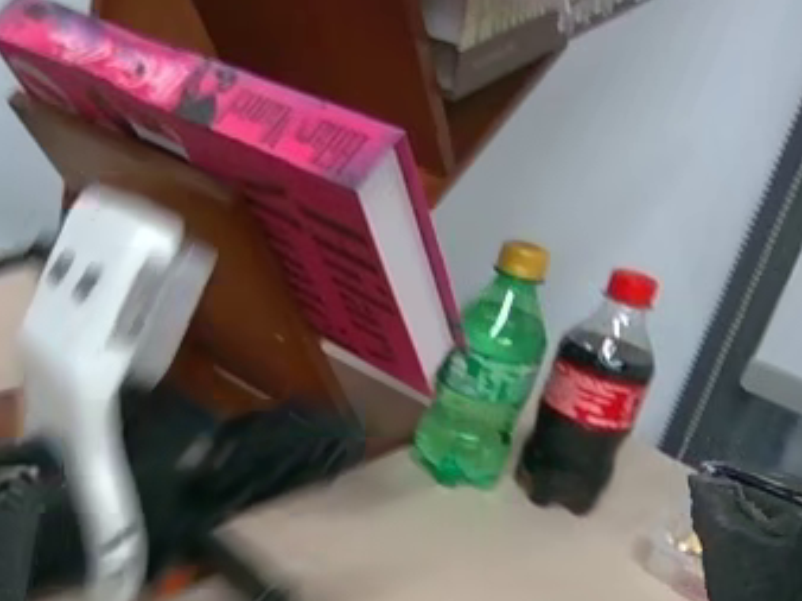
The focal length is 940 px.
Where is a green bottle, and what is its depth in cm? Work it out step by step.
Pixel: (473, 400)
Edges: (449, 484), (529, 245)
Size in pixels = sqrt((529 - 449)**2 + (484 - 245)**2) = 252 px
Physical size ~ 15.6 cm
Distance from the camera = focal length * physical size / size in pixels = 940 * 15.6 / 252 = 58.2 cm
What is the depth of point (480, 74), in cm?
50.7
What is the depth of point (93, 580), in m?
0.280
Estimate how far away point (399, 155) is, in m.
0.363
